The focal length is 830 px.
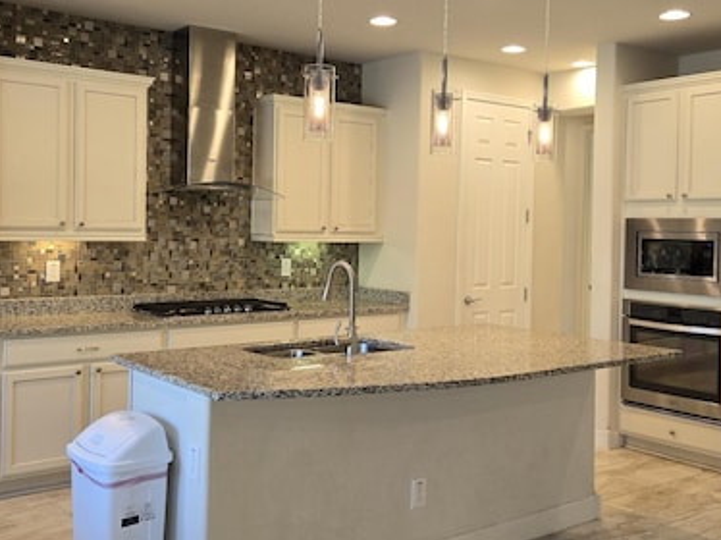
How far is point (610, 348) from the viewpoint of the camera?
376 cm

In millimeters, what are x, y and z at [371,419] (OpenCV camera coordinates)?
(43, 598, 3338)

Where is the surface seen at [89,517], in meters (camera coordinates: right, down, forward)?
(-0.99, 0.90, 3.06)

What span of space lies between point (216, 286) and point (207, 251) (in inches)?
9.6

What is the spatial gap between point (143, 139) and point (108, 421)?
2315 millimetres

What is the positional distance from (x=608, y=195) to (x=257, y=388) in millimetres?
3574

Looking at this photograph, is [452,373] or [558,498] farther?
[558,498]

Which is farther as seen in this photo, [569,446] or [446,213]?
[446,213]

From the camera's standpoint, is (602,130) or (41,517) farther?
(602,130)

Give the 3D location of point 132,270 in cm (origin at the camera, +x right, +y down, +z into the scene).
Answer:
(-144, 0, 523)

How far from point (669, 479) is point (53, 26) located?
14.9 feet

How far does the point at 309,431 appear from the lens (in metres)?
3.16

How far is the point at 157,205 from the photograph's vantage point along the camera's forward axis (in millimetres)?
5336

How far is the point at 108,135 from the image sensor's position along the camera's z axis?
4842mm

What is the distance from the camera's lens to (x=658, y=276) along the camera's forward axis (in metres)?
5.31

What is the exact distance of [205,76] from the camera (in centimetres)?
519

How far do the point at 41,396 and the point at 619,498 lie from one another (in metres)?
3.16

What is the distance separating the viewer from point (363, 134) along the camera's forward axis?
19.7 feet

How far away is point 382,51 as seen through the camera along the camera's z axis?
19.1 ft

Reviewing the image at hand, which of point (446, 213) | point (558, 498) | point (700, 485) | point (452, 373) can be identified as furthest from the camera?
point (446, 213)

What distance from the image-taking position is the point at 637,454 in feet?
18.0

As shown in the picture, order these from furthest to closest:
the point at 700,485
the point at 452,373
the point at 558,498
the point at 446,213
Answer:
the point at 446,213, the point at 700,485, the point at 558,498, the point at 452,373

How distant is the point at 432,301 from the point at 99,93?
2.66 m
